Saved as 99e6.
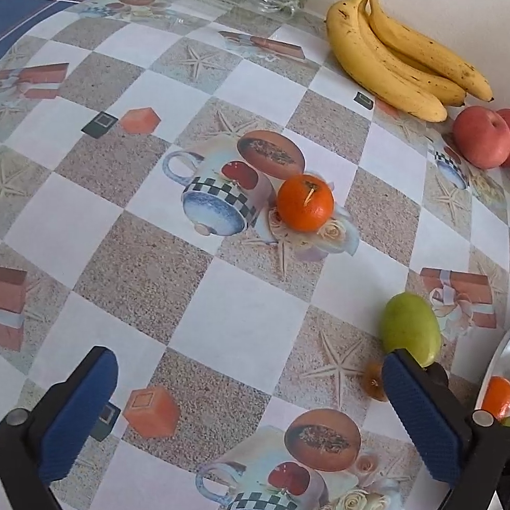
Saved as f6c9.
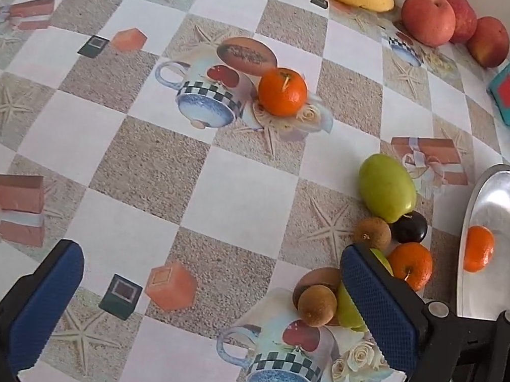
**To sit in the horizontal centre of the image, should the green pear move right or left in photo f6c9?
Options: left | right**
left

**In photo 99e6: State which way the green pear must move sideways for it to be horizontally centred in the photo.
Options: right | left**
left

